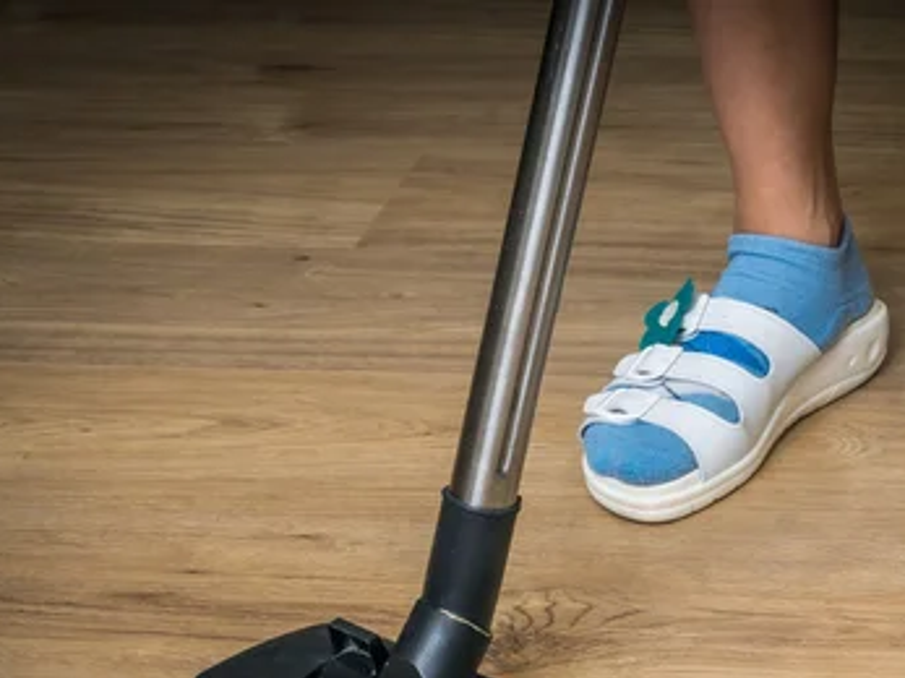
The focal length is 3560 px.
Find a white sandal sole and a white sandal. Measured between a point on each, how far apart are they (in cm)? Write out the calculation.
White sandal sole: pixel (786, 415), depth ≈ 209.9 cm
White sandal: pixel (728, 379), depth ≈ 205.1 cm
Gap across the image ≈ 4.0 cm
Depth gap = 209.9 − 205.1 = 4.8 cm
Distance = √(gap across the image² + depth gap²) = √(4.0² + 4.8²) = 6.2 cm
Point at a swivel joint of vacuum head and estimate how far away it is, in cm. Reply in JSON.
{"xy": [449, 614], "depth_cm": 176.6}
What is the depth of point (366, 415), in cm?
215.6
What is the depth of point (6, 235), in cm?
244.6
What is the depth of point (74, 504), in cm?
207.4
